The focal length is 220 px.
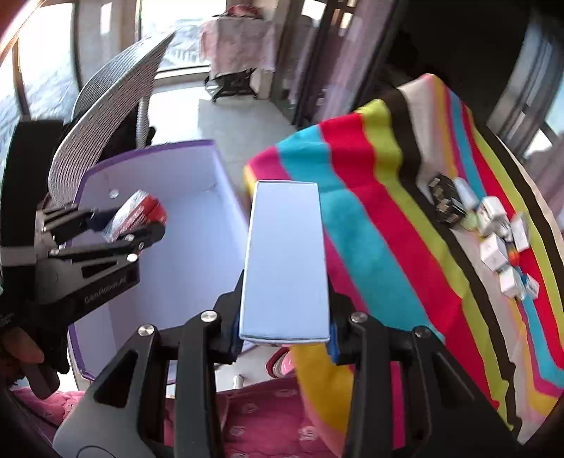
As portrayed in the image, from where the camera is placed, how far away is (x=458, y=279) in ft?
0.711

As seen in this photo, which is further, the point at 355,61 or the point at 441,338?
the point at 355,61

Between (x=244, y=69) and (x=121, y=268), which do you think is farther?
(x=244, y=69)

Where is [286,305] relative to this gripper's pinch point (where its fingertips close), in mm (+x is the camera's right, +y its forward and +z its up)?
(0, -45, 4)

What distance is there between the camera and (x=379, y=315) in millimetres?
180

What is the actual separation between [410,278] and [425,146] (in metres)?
0.226

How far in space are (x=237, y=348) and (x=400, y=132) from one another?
0.343m

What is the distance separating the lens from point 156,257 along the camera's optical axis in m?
0.310

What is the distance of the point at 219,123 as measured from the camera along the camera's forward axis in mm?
1499

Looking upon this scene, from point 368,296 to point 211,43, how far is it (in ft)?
5.818

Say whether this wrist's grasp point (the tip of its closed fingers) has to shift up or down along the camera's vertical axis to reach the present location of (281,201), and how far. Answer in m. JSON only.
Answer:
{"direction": "up", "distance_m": 0.048}

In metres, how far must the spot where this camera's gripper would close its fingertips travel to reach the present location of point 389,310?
0.123

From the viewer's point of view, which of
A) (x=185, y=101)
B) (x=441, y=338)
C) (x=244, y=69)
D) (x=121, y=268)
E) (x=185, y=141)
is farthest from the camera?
(x=185, y=101)

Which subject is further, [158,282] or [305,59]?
[305,59]

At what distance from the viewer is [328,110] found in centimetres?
138.0

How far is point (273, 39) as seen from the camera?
119.6 cm

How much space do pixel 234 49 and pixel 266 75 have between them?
45.0cm

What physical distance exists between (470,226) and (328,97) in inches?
53.64

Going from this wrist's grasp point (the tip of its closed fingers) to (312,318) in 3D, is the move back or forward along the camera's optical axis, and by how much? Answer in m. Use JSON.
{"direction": "back", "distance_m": 0.048}

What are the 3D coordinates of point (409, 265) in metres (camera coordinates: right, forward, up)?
(0.143, 0.220, -0.047)

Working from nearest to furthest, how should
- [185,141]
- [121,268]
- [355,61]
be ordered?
[121,268] < [185,141] < [355,61]

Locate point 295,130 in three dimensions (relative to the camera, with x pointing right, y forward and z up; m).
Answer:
(0.084, 1.602, 0.727)

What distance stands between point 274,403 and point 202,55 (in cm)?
206.3

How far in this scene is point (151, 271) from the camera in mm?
293

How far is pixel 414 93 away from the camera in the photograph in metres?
0.262

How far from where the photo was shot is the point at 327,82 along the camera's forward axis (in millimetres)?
1244

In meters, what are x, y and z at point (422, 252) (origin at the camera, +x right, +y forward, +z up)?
(0.172, 0.235, -0.035)
